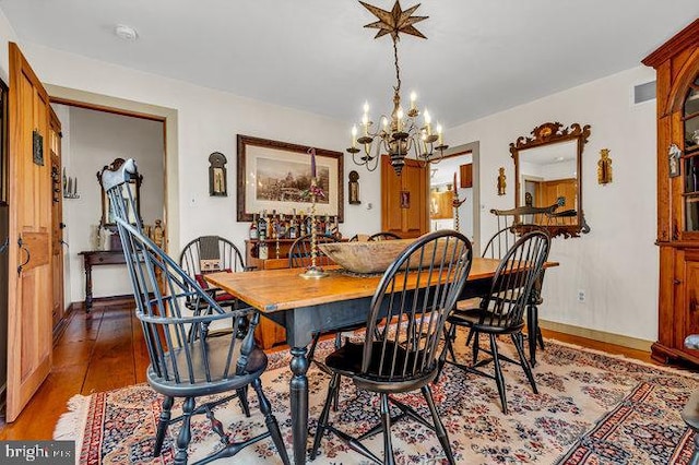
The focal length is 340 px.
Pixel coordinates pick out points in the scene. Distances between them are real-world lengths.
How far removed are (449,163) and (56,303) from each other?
5.89m

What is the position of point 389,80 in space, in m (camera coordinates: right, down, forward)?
(0.38, -1.45, 3.28)

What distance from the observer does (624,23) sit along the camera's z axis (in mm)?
2418

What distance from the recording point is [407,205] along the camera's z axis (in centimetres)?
499

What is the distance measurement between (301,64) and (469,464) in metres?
3.02

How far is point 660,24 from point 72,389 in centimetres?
469

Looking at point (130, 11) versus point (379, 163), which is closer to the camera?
point (130, 11)

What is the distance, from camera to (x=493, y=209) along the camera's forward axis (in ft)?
14.1

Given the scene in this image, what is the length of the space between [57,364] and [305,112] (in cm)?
331

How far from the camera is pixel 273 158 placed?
151 inches

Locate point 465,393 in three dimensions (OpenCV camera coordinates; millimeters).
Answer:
(715, 990, 2117)

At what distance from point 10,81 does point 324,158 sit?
2.84 m

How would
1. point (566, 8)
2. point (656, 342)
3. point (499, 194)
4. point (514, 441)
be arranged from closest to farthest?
point (514, 441) < point (566, 8) < point (656, 342) < point (499, 194)

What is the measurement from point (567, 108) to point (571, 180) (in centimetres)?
75

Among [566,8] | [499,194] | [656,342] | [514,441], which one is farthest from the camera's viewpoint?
[499,194]

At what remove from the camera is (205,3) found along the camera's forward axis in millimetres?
2164

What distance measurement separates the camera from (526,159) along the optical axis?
3.92m

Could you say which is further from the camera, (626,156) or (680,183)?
(626,156)

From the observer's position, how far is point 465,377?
7.70 feet

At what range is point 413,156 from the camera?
17.3 feet

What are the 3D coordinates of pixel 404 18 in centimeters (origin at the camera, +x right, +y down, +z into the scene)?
(35, -136, 219)

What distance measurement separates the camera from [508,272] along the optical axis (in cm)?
204
